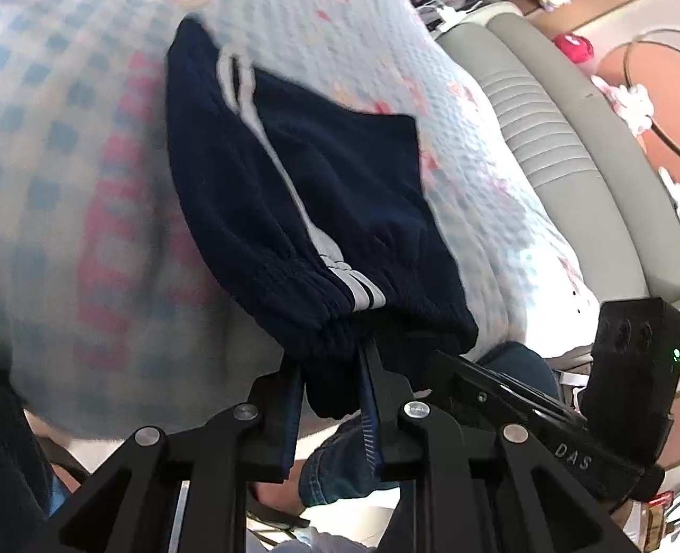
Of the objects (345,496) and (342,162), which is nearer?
(342,162)

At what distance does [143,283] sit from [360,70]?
44.6cm

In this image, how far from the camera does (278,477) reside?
6.6 centimetres

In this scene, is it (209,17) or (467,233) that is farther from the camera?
(467,233)

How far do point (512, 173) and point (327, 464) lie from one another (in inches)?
29.95

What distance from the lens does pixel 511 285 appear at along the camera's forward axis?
0.427m

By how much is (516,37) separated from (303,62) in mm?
1388

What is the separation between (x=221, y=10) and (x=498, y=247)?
0.486 metres

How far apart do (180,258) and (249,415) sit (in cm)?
8.7

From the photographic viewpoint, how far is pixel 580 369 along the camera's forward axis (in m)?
0.689

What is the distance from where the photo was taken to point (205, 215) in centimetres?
11.9

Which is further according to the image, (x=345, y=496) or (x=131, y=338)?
(x=345, y=496)

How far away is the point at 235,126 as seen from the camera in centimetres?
14.2

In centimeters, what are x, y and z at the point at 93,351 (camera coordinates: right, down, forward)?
(-9.3, 3.0, 9.6)

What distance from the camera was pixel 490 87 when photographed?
999mm

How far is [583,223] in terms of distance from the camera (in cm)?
75.8

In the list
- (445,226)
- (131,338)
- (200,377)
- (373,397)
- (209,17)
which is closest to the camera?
(373,397)

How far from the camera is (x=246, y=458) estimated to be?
6.6 cm

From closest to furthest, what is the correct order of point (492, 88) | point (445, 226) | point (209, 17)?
1. point (209, 17)
2. point (445, 226)
3. point (492, 88)

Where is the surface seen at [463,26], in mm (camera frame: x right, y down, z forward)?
(615, -1191, 1147)

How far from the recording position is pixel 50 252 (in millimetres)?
89

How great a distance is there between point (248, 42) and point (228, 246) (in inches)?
9.45

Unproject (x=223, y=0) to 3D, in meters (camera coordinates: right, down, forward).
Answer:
(-0.122, -0.293, 0.238)
